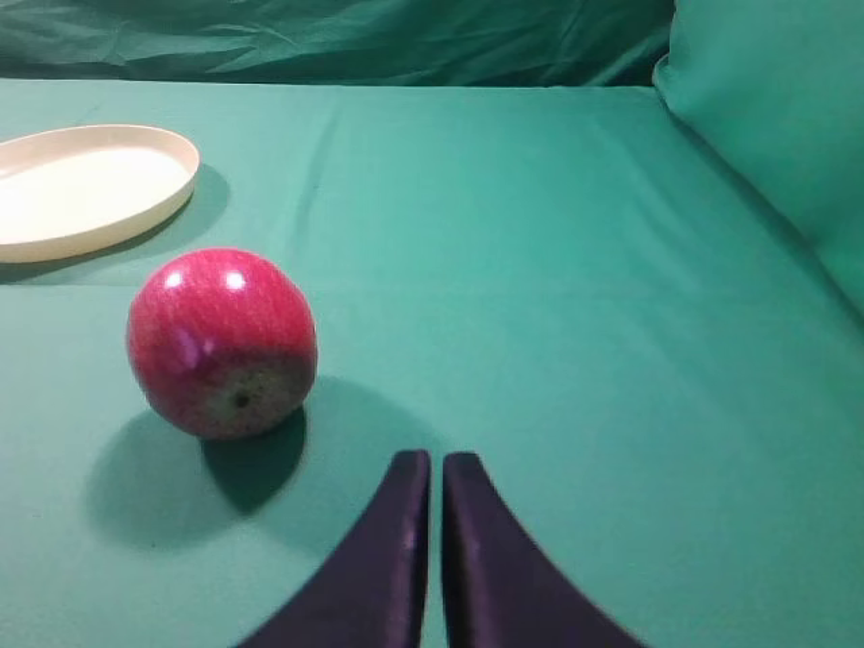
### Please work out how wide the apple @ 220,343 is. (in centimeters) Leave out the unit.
7.6

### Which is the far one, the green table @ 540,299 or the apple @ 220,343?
green table

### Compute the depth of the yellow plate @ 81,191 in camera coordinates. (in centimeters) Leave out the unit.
49.9

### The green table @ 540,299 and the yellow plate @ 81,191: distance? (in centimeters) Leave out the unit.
35.1

